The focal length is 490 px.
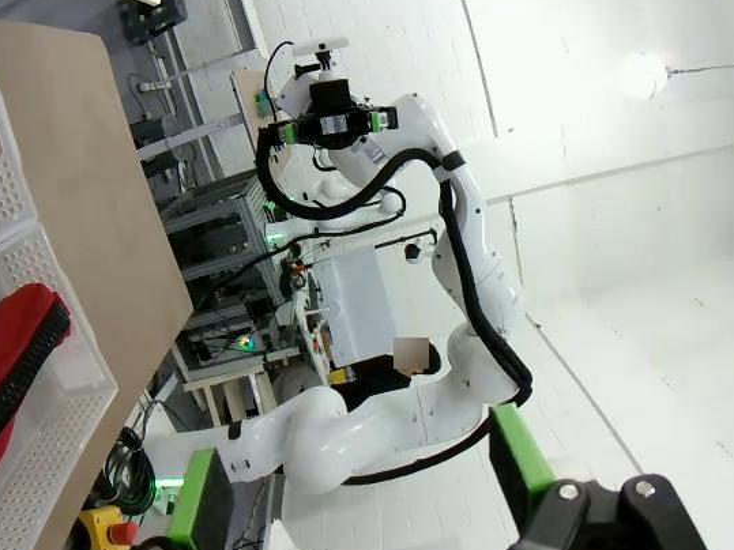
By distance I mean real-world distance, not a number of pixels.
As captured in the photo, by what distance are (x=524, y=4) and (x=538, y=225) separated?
1.809m

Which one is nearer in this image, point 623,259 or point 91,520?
point 91,520

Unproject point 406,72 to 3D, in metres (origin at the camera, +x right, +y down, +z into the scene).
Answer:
(0.317, -1.540, 3.552)

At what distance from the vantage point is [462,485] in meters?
2.815

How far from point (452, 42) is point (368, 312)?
7.501ft

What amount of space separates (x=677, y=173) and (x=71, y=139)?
14.961ft

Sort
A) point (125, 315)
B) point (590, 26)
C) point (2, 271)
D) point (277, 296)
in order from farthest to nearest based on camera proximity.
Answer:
point (590, 26), point (277, 296), point (125, 315), point (2, 271)

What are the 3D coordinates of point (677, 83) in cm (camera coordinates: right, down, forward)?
(270.3, -166.7, 346.5)

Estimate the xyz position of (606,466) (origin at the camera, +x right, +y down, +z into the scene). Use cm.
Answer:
(142.9, 109.9, 252.4)

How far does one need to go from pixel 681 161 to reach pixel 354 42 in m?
2.991

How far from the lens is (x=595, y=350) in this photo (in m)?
3.514

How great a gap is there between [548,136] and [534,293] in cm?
136.0

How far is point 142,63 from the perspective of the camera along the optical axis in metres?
2.990

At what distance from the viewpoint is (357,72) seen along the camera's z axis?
355.4cm

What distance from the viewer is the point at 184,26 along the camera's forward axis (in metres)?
3.349

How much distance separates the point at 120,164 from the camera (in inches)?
29.64

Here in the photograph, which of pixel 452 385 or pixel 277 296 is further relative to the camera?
pixel 277 296

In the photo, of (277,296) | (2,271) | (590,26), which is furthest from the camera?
(590,26)

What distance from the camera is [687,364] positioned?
3021 millimetres

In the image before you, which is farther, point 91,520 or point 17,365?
point 91,520

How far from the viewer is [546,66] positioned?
137.68 inches

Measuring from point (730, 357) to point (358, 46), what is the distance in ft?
11.807

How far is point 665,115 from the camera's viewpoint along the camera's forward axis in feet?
11.729
